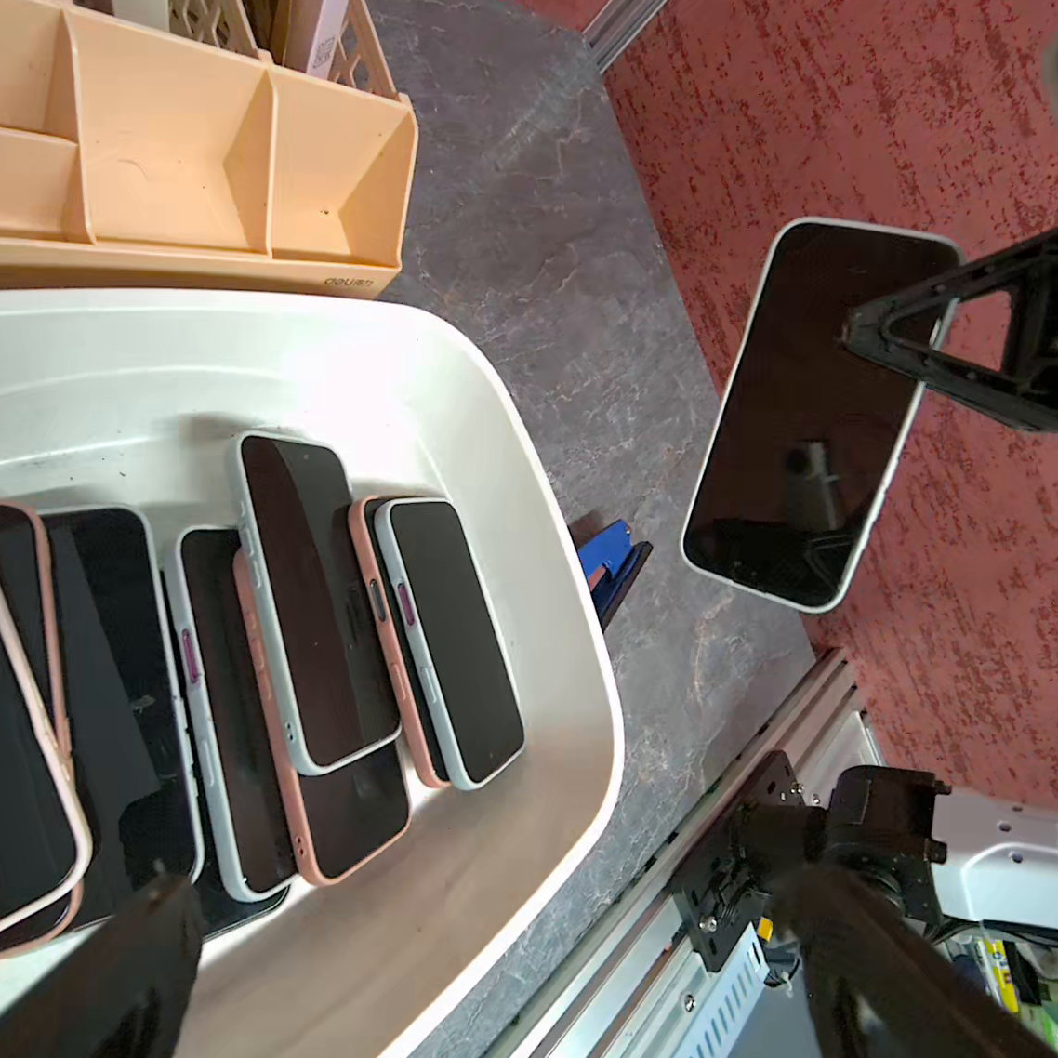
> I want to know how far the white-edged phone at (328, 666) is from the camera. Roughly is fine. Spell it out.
twenty-nine centimetres
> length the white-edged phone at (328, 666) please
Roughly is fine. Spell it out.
fifteen centimetres
